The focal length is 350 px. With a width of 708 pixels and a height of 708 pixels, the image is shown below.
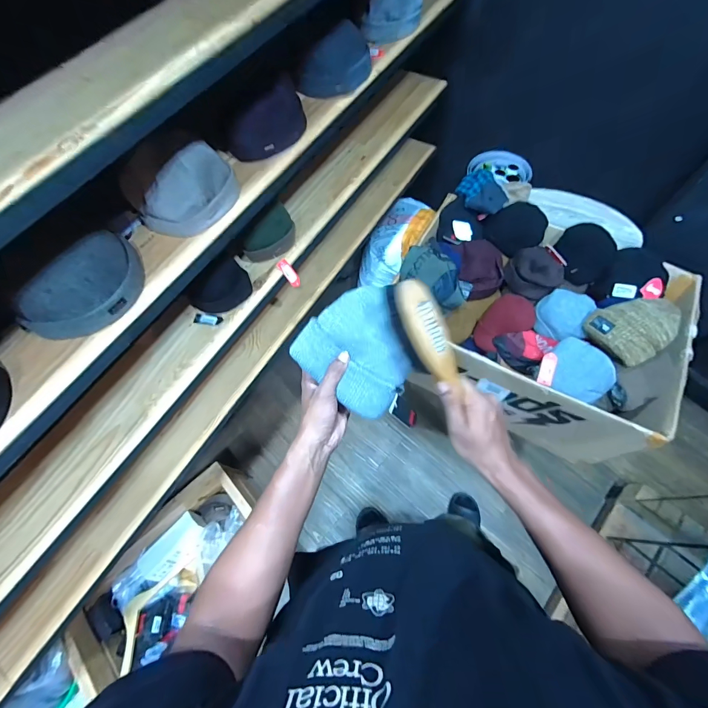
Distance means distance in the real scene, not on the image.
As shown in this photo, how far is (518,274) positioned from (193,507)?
136.7 cm

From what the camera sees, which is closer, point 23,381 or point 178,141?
point 23,381

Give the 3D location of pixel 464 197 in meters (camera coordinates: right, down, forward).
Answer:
(0.323, -0.457, 1.014)

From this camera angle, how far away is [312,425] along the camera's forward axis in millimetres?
457

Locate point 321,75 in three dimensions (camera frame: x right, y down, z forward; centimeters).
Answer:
(-7.3, -61.4, 76.6)

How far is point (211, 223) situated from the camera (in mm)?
629

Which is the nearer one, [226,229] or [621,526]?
[226,229]

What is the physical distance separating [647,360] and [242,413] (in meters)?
1.43

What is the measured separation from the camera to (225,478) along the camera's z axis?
1.24m

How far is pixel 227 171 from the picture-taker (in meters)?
0.66

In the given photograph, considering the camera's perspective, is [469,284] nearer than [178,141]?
No

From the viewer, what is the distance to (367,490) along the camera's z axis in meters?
1.47

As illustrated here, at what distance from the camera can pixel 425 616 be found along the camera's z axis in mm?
292

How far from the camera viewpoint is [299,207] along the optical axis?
0.97 metres

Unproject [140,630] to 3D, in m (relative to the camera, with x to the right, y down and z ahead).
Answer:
(-0.705, 0.913, 1.146)

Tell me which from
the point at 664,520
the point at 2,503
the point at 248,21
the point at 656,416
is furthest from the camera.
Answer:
the point at 664,520

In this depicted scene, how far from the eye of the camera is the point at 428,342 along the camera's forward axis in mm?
407

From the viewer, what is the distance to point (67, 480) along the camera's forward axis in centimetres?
70.2

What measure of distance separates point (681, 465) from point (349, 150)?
1765 mm

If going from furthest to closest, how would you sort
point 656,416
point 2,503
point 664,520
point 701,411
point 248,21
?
point 701,411 → point 664,520 → point 656,416 → point 2,503 → point 248,21

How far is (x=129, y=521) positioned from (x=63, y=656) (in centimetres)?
57.2

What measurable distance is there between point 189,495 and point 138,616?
0.40 meters

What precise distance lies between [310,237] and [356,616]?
84.0 cm
